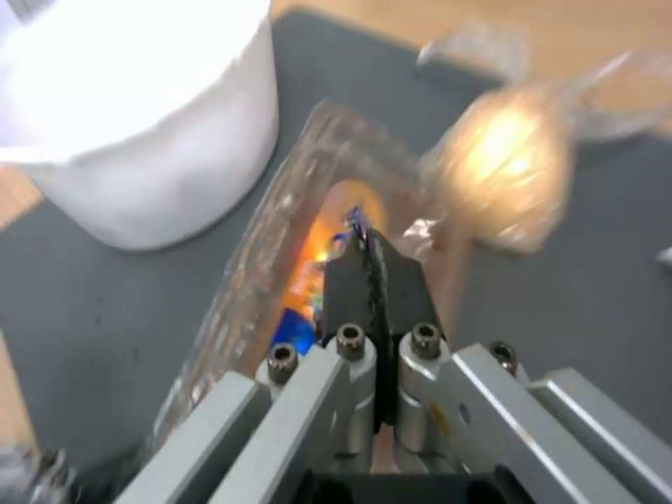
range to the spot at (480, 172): 0.20 m
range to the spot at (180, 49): 0.36 m
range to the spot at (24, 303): 0.27 m
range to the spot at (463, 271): 0.21 m
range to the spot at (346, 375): 0.08 m
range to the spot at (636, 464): 0.06 m
